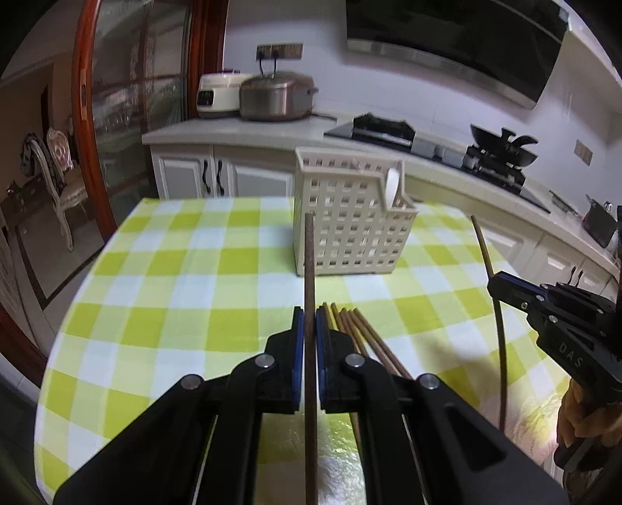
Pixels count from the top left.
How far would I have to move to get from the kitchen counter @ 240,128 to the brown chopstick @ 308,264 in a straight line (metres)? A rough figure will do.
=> 0.73 metres.
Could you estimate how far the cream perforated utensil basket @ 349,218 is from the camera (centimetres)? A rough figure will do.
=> 26 centimetres.
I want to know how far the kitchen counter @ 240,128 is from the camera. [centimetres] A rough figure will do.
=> 70 centimetres.
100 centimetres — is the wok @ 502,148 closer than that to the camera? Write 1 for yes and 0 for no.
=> 1
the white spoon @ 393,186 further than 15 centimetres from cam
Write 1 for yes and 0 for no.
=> 1
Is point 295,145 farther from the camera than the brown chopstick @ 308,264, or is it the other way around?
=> Point 295,145.
